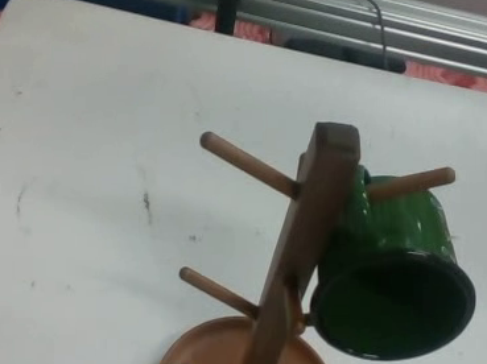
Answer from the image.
To slide the wooden peg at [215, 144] away from the green mug, which way should I push it, right or left, from the camera's view?
=> Left
From the camera's view, which side of the green mug faces away from the wooden peg, right or left, so a sideways reach there won't hit the wooden peg?
=> Right
